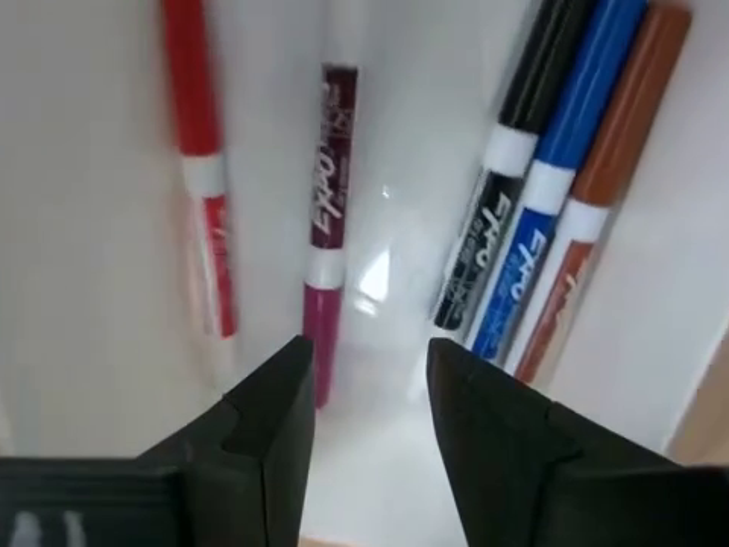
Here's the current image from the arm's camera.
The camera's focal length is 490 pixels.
how do i move the hand so it points straight at the red marker at 186,35, left/right and up/down
A rough figure will do.

Left: 0.05 metres, up: 0.07 metres.

What do the fingertips have to move, sideways, up/down and forward/back, to reach the magenta marker at 340,73? A rough figure will do.

Left: 0.01 metres, up: 0.06 metres, forward: 0.04 metres.

In gripper-forward terms, how far away is the red marker at 186,35 from the tips? A rough figure will do.

0.04 metres.

